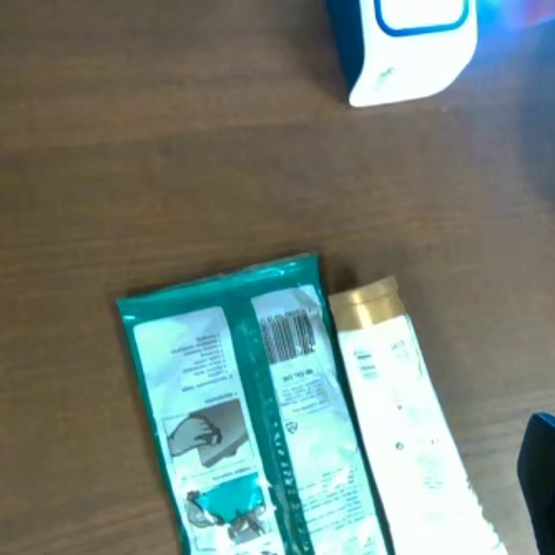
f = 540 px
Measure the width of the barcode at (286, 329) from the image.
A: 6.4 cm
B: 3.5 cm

B

